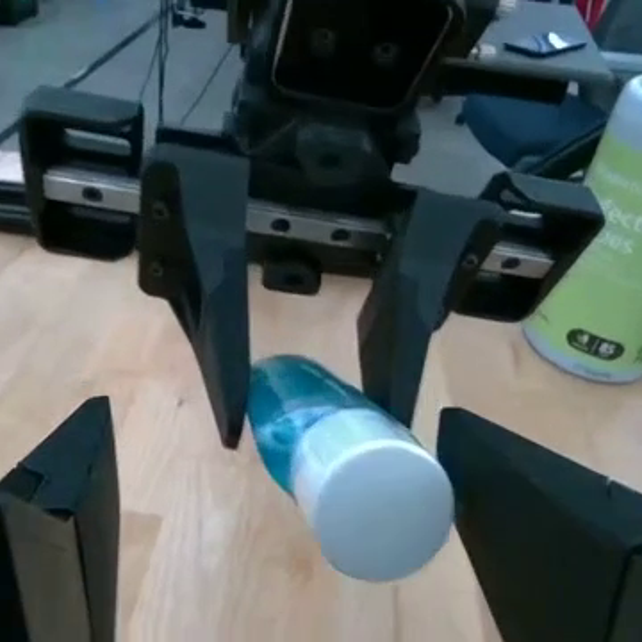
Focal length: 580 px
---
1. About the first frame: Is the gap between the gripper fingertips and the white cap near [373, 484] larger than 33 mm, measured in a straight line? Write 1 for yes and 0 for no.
0
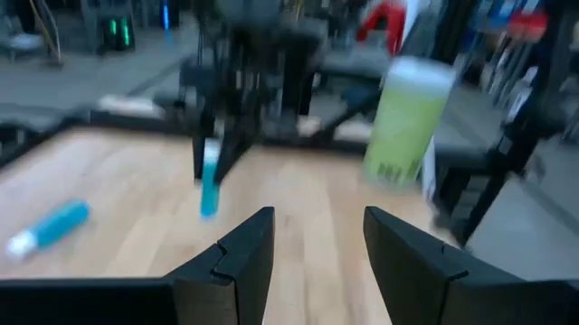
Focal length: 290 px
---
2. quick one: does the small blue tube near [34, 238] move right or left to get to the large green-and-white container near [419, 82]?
right
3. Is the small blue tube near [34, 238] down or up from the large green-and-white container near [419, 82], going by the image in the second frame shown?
down
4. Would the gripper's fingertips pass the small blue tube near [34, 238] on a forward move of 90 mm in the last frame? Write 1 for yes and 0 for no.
0
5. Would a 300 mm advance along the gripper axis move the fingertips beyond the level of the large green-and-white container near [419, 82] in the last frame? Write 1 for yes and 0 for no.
0
